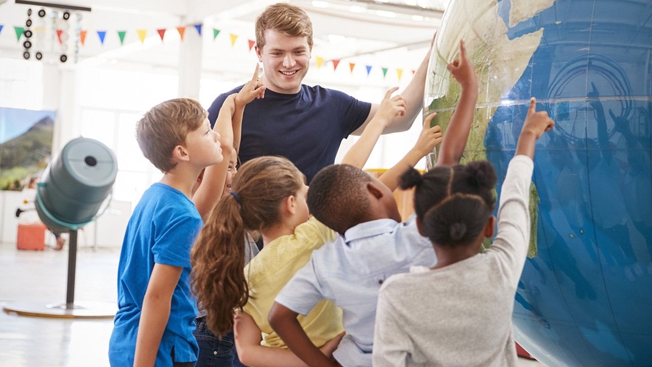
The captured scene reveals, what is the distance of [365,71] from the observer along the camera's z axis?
58.0ft

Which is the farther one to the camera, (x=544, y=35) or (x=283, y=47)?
(x=283, y=47)

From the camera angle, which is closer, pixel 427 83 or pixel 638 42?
pixel 638 42

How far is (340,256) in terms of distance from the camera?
5.51ft

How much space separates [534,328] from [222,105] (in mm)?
1195

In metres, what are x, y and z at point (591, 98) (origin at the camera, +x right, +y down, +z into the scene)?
(0.61, -0.20, 1.83)

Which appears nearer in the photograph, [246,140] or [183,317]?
[183,317]

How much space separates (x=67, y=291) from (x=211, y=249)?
6319 millimetres

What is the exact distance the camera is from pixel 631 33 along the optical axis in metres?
1.80

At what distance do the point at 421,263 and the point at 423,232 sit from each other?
0.14m

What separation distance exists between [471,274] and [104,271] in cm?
1095

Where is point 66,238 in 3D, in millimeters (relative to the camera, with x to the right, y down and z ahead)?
(-5426, 1143, 16685)

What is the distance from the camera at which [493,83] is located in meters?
2.01

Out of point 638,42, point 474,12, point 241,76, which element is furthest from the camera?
point 241,76

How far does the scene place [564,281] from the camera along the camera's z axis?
6.43 ft

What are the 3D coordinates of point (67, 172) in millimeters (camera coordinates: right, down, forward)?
(-2385, -104, 7354)

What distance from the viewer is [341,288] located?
1.66 metres

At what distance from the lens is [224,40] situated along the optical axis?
620 inches

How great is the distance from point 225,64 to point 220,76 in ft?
2.41

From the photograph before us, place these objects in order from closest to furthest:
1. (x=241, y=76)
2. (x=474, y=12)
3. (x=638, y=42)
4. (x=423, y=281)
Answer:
1. (x=423, y=281)
2. (x=638, y=42)
3. (x=474, y=12)
4. (x=241, y=76)

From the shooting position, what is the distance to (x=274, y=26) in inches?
98.2

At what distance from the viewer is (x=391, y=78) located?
17.7m

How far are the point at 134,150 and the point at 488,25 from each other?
16.3 m
